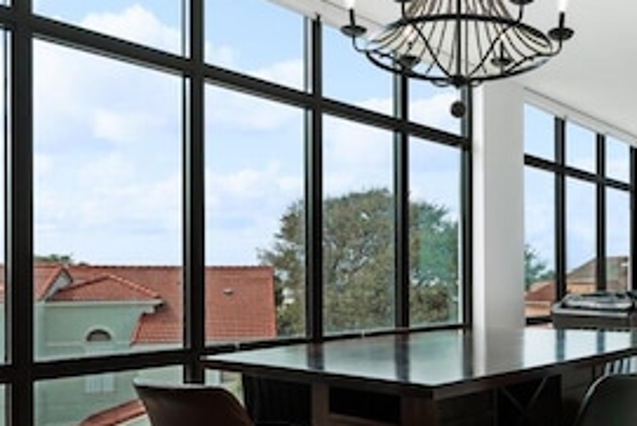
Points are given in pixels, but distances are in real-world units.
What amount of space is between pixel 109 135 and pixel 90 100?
0.18m

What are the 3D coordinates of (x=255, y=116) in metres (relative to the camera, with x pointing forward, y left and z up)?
(4.50, 0.34, 0.56)

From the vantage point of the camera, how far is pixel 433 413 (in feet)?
5.77

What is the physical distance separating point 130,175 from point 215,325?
3.01 ft

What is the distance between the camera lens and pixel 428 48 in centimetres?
251

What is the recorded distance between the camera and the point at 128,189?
395cm

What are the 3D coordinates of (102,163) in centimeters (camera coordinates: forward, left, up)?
(388, 103, 23)

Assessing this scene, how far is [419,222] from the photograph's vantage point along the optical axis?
17.8 ft

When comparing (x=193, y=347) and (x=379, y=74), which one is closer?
(x=193, y=347)

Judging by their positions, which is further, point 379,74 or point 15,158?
point 379,74

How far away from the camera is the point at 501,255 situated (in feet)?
19.3

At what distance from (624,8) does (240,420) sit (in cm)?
422

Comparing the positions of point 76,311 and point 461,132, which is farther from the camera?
point 461,132

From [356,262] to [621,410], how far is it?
3.38m

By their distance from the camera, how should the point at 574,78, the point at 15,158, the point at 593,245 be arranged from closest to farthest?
the point at 15,158, the point at 574,78, the point at 593,245

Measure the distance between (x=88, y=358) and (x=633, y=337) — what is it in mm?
2538

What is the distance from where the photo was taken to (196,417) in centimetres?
153

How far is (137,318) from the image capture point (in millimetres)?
3874

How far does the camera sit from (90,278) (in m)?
3.77

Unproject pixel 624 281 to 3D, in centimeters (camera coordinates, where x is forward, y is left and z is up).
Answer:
(832, -382, -84)

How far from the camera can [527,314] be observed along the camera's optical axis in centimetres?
647

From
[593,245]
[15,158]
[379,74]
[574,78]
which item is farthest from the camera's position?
[593,245]

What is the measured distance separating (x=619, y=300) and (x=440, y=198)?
1.63 m
